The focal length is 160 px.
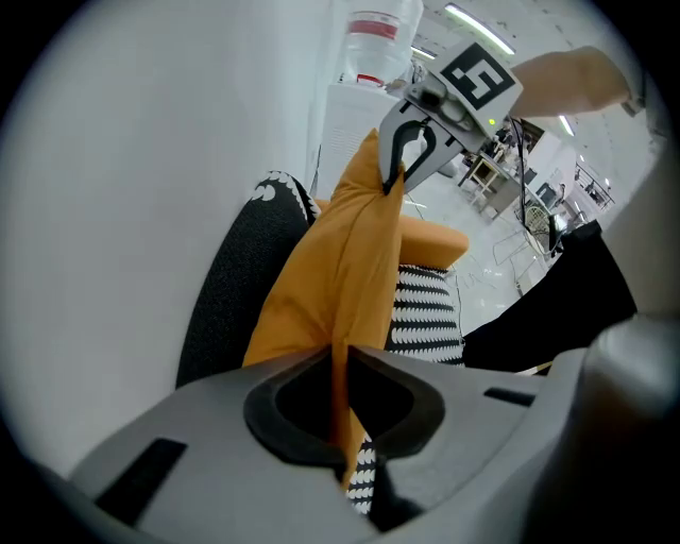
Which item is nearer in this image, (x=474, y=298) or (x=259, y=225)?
(x=259, y=225)

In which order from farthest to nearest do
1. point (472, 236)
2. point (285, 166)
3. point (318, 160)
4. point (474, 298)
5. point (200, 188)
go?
1. point (472, 236)
2. point (474, 298)
3. point (318, 160)
4. point (285, 166)
5. point (200, 188)

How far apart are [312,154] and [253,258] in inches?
29.55

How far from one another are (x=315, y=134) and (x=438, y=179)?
97.52 inches

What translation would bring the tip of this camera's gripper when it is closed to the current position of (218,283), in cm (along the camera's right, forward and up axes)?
(-15.8, 6.5, 3.7)

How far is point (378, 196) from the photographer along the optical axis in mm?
182

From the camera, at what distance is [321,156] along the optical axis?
69.1 centimetres

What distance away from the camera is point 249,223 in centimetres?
22.8

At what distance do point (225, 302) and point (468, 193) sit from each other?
11.148ft

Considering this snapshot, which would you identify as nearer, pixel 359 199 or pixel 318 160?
pixel 359 199

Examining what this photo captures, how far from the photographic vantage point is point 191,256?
14.6 cm

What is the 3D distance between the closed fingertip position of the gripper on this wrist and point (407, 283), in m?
0.496

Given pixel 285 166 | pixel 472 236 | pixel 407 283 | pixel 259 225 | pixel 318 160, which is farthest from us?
pixel 472 236

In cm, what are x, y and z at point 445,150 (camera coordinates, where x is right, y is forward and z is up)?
(12.3, 13.7, 13.7)

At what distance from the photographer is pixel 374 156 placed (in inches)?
7.47

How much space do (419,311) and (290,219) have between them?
18.96 inches

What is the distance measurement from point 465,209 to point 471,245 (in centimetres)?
81.6

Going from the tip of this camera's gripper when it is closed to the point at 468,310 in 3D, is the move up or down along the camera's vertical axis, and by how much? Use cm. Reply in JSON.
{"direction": "down", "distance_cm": 25.5}

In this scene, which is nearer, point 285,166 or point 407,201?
point 285,166

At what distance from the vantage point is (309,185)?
0.852 meters

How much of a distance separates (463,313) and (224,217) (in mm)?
1396

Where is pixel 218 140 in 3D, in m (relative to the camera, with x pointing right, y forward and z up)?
(-0.149, 0.140, 0.163)

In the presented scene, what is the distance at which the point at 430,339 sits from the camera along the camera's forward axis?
17.89 inches

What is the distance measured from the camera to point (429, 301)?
1.729 feet

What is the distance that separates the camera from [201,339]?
0.457ft

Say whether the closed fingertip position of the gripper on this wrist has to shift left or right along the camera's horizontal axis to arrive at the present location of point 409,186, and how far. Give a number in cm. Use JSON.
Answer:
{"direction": "right", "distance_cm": 8.1}

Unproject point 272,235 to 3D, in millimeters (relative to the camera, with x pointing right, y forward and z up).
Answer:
(-107, 250, 57)
